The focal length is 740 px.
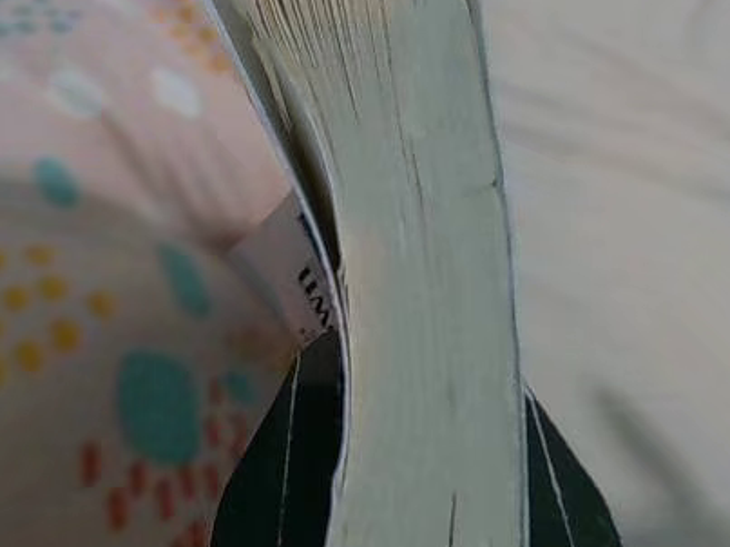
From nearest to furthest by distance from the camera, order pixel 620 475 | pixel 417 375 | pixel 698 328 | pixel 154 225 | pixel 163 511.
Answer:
pixel 417 375, pixel 163 511, pixel 154 225, pixel 620 475, pixel 698 328

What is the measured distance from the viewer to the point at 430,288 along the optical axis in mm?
78

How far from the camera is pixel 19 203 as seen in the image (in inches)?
7.61

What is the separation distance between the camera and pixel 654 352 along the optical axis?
0.360 meters

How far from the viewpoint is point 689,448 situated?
13.09 inches

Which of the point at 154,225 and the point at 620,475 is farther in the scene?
the point at 620,475

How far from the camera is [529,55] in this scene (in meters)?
0.564

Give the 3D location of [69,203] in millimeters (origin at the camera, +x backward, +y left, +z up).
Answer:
(-203, 82, 19)

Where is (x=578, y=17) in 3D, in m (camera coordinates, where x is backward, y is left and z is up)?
(-0.632, -0.184, 0.221)

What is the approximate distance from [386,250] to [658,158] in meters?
0.457

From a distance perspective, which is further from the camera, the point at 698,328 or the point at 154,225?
the point at 698,328

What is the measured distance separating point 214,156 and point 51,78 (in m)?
0.058

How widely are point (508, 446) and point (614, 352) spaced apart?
0.983ft

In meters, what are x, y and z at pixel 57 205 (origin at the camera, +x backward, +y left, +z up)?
(-0.200, 0.084, 0.019)

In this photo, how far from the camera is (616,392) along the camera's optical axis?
1.115 feet

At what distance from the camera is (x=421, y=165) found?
82mm

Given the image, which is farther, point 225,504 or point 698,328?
point 698,328

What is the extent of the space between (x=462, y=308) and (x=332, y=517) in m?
0.024

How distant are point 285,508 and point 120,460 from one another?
10.6 centimetres

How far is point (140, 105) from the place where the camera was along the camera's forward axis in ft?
0.796

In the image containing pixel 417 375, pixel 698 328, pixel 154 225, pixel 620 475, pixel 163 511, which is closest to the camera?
pixel 417 375

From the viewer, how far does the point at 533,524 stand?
2.93 inches

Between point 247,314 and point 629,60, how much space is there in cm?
48.1
